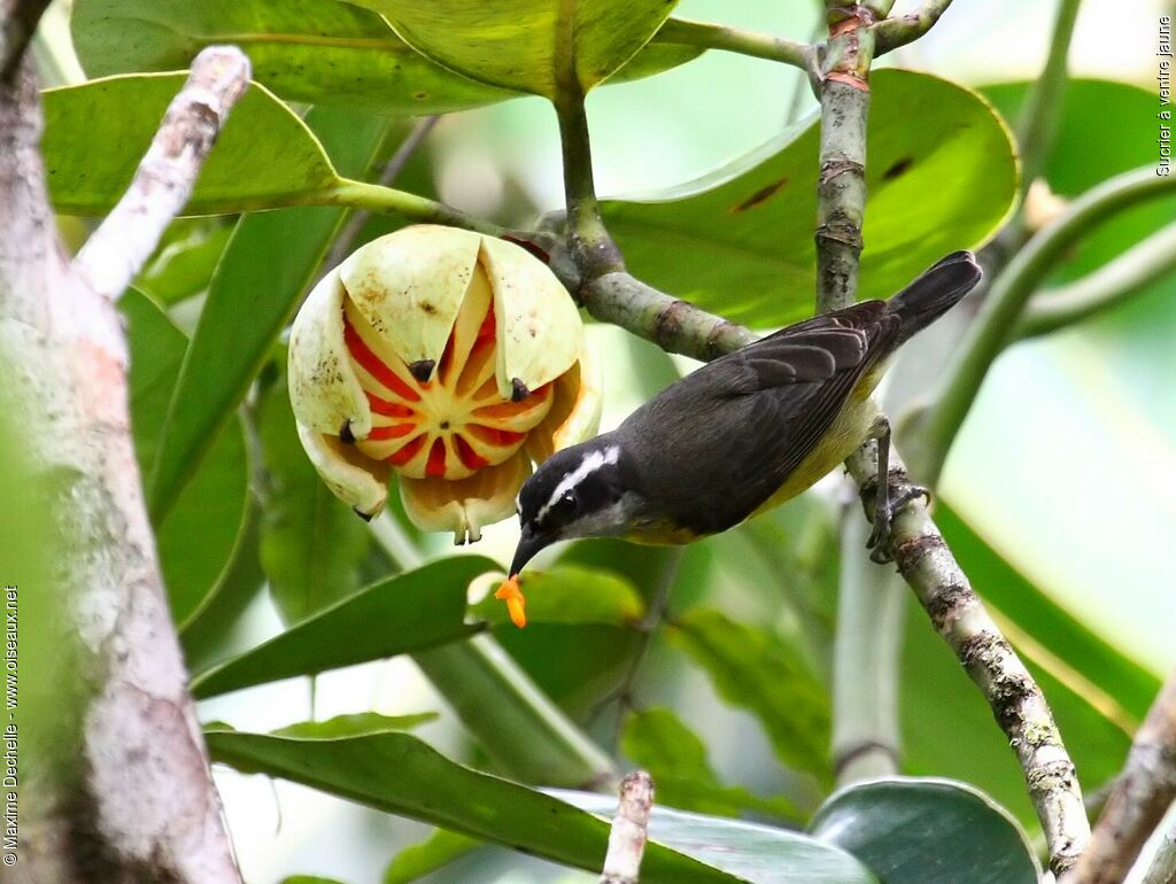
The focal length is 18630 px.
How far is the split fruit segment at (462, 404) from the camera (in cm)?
364.2
